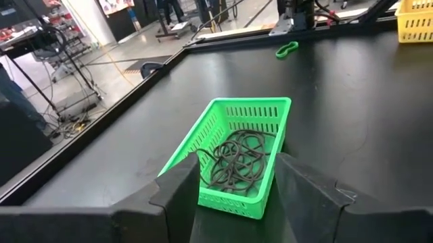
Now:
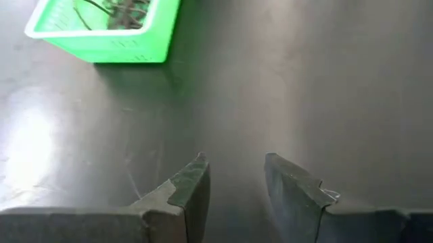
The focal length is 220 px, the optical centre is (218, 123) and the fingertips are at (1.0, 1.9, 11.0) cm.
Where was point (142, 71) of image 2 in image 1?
[238, 221]
